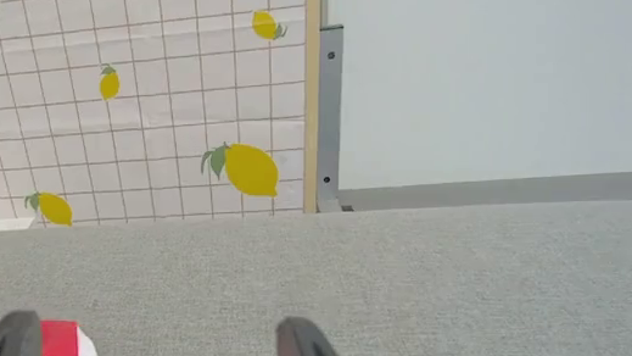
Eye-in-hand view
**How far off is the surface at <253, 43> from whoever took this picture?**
~898 millimeters

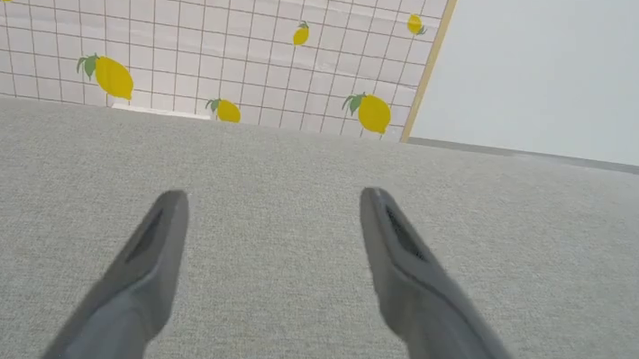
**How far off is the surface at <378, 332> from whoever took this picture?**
~261 millimeters

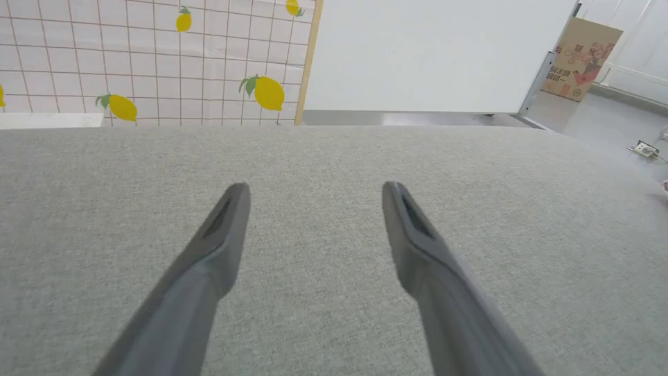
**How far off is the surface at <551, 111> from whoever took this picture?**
~2084 millimeters

